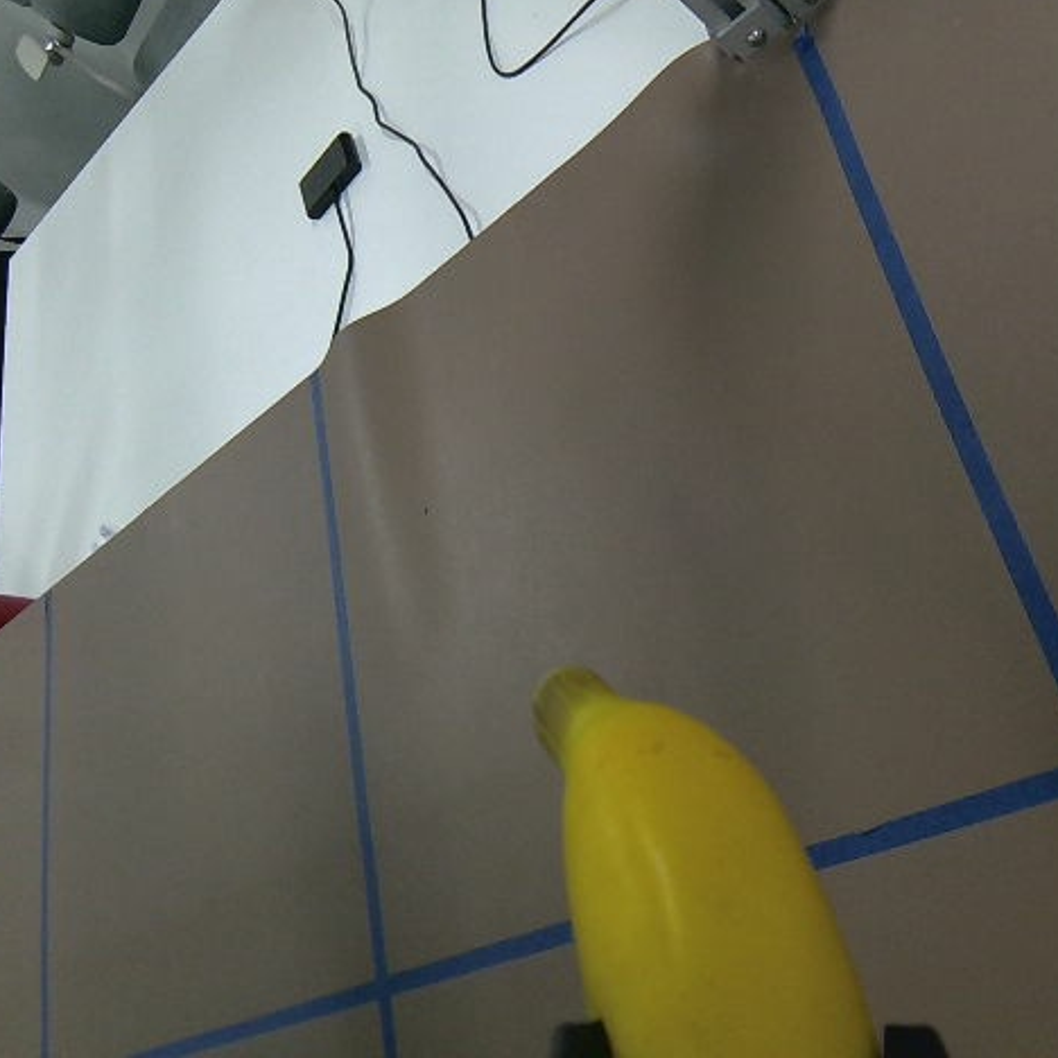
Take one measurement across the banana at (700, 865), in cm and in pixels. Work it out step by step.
True size ≈ 3.8 cm
Opposite edges: (568, 889), (802, 848)
Apparent size = √((802 − 568)² + (889 − 848)²) = 238 px
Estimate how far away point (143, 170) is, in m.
1.240
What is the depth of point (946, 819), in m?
0.391
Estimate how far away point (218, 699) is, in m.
0.717
